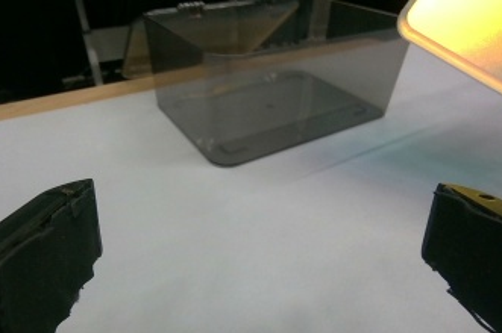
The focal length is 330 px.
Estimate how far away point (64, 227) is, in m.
0.07
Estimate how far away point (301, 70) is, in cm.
26.9
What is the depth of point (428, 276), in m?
0.20
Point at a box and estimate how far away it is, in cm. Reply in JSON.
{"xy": [276, 71], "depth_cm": 25.7}
